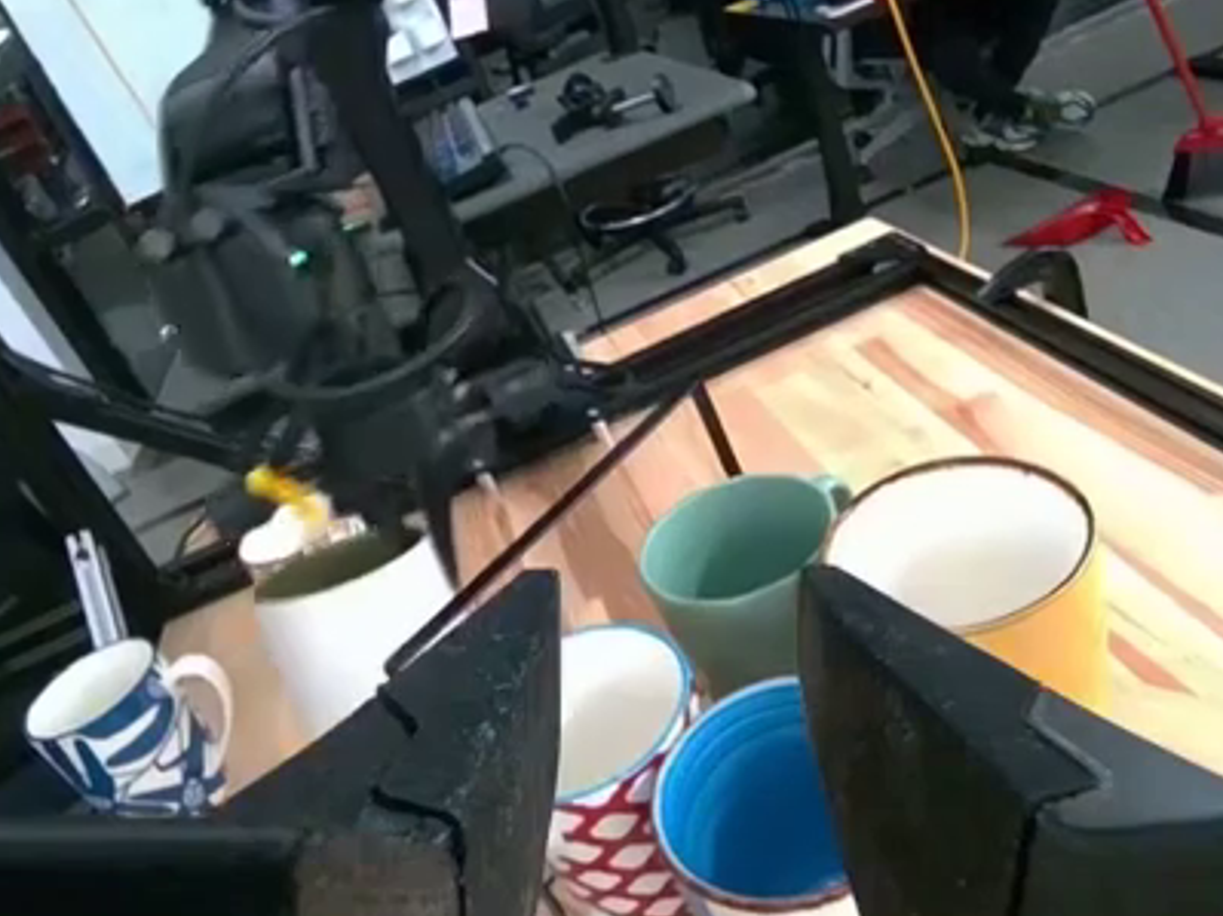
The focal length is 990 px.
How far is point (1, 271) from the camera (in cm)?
313.5
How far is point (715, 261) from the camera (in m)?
3.080
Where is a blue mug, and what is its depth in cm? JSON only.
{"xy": [121, 736], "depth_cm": 56.0}
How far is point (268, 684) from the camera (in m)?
0.711
